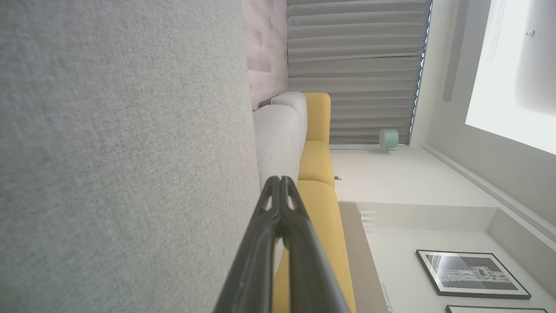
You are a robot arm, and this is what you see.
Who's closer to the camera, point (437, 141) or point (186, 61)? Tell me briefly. Point (186, 61), it seems.
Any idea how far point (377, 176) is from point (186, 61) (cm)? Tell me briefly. 272 cm
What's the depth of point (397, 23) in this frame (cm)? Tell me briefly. Point (397, 23) sits about 304 cm away.
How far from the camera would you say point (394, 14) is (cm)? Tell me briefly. About 301 cm from the camera.
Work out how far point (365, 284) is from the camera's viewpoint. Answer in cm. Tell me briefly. 123 cm, roughly.
